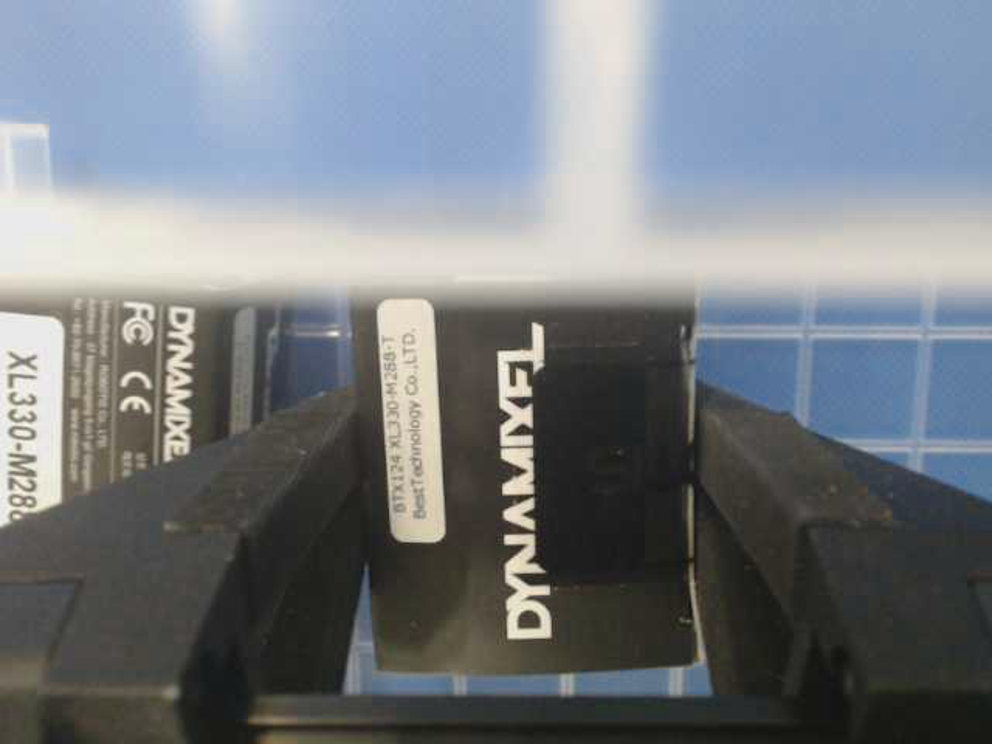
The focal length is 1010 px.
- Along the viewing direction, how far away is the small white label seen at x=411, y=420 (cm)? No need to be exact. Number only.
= 13
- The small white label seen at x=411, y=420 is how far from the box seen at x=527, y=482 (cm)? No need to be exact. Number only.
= 2
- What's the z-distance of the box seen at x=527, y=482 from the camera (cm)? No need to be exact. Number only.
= 14
